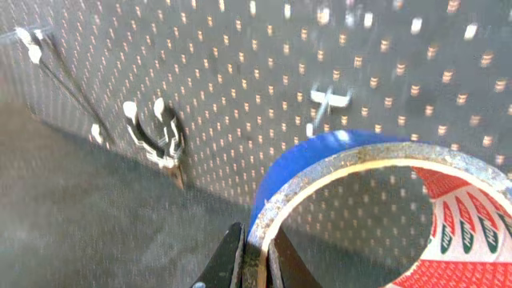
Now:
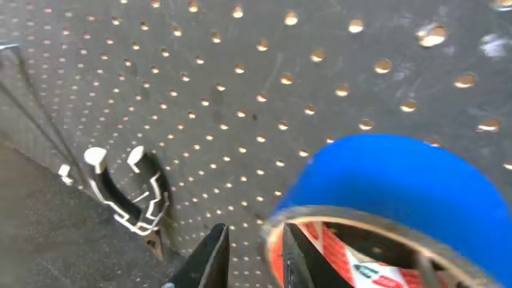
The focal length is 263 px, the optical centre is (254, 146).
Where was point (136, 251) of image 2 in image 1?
[161, 185]
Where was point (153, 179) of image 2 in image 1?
[172, 122]
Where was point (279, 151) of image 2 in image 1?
[257, 88]
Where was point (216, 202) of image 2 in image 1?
[219, 134]
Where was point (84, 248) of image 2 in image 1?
[121, 188]
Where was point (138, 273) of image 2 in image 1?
[165, 201]
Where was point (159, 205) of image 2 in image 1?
[177, 144]
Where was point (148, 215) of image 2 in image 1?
[170, 152]
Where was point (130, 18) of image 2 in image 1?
[148, 4]
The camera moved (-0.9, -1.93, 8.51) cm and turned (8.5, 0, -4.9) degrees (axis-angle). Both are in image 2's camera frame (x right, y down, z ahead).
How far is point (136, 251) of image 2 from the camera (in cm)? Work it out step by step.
Match in image 1: (161, 185)
Lens distortion: small
With the camera's turn undone = (161, 185) rotated by (-8.5, 0, 4.9) degrees = (153, 218)
Shift in y = 218 - 251 = -33 px
Pixels from centre = 218 - 146 = 72 px
Depth = (focal length × move down - pixels from centre × move ahead) / shift = (263 × (-1.93) - 72 × 8.51) / (-33) = (-507.59 - 612.72) / (-33) = -1120.31 / (-33) = 33.9 cm
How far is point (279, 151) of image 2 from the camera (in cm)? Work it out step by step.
Match in image 1: (257, 88)
Lens distortion: small
With the camera's turn undone = (257, 88) rotated by (-8.5, 0, 4.9) degrees = (260, 128)
Shift in y = 128 - 151 = -23 px
Pixels from centre = 128 - 146 = -18 px
Depth = (focal length × move down - pixels from centre × move ahead) / shift = (263 × (-1.93) - (-18) × 8.51) / (-23) = (-507.59 - (-153.18)) / (-23) = -354.41 / (-23) = 15.4 cm
